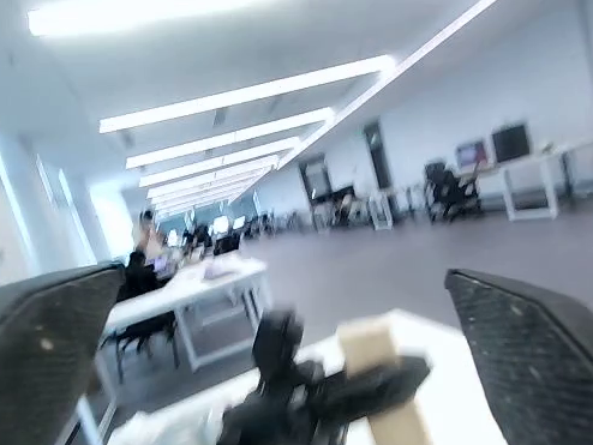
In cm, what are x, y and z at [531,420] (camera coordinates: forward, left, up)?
(6.4, -4.2, -3.6)

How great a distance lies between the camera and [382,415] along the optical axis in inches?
9.05

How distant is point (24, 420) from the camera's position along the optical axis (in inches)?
2.28

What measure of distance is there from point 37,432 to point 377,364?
0.213m

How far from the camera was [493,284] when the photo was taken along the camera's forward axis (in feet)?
0.251

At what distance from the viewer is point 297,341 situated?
0.825ft

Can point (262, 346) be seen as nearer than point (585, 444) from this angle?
No

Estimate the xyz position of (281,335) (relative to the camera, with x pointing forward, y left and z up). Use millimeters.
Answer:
(245, 10, -78)

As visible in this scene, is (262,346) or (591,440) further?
(262,346)

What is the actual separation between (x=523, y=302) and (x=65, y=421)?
0.091 meters

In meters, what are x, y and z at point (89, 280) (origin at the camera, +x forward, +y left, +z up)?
(0.080, 0.046, -0.013)

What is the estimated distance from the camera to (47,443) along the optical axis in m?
0.063

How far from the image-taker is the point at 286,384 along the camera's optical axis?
9.54 inches

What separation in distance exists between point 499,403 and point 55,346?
0.089 meters

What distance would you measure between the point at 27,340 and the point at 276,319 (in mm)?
198

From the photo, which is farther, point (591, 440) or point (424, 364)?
point (424, 364)

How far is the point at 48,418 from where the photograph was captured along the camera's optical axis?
64 mm

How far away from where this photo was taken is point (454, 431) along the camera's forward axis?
17.17 inches

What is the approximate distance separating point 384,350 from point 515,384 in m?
0.182

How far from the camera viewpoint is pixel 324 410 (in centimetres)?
22.7

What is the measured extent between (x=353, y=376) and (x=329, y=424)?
1.34 inches
